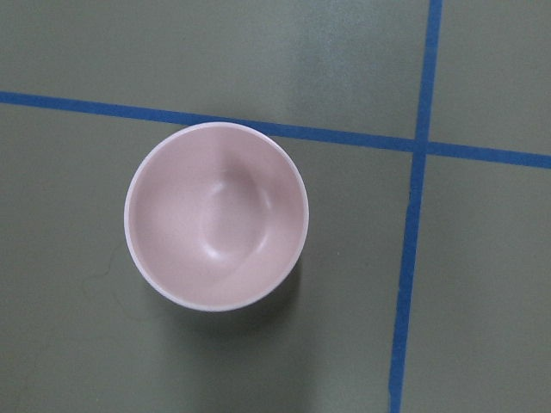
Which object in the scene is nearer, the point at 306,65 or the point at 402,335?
the point at 402,335

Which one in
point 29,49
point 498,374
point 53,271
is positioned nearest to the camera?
point 498,374

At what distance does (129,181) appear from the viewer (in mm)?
329

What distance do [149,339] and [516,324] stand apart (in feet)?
0.918

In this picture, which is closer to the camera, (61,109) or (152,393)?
(152,393)

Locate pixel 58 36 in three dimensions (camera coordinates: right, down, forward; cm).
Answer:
(-19.0, -14.8, 34.7)

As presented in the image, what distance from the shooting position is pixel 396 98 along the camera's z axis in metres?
0.318

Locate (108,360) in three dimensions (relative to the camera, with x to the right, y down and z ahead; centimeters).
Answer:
(-13.2, 12.3, 31.4)

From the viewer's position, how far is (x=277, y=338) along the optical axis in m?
0.306

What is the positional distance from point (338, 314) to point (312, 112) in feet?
0.530

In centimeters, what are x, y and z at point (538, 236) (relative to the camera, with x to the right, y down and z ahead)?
(19.8, 2.3, 29.9)

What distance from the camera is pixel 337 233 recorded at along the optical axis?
311mm

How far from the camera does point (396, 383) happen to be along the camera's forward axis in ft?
0.970

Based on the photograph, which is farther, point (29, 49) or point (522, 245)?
point (29, 49)

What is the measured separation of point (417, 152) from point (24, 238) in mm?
329

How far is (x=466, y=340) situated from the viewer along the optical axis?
0.295m

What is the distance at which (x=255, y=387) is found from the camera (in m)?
0.303

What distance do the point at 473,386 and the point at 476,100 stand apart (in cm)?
21.8

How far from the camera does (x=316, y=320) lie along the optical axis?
1.002 feet

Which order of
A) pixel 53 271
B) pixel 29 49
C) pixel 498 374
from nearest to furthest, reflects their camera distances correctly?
pixel 498 374, pixel 53 271, pixel 29 49

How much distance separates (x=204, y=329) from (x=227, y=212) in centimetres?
9.4

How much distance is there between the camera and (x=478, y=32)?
319mm

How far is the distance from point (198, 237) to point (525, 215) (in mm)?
251
